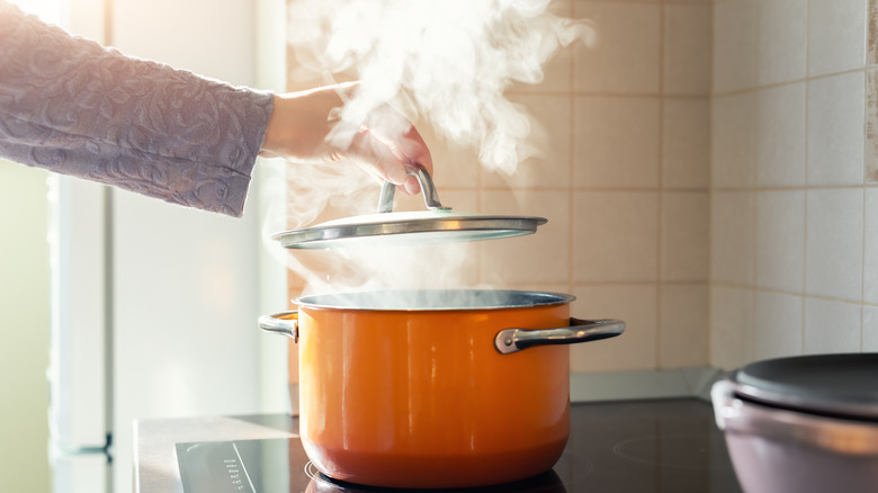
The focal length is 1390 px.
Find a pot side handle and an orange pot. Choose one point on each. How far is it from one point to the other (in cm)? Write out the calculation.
Pot side handle: at (557, 334), depth: about 100.0 cm
Orange pot: at (436, 385), depth: about 100.3 cm
Offset in the image plane: about 9.5 cm
Depth offset = 100.3 - 100.0 = 0.3 cm
Straight-line distance = sqrt(offset in the image plane^2 + depth offset^2) = sqrt(9.5^2 + 0.3^2) = 9.5 cm
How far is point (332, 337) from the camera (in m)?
1.023
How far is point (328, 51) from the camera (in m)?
1.435
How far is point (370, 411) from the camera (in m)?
1.011
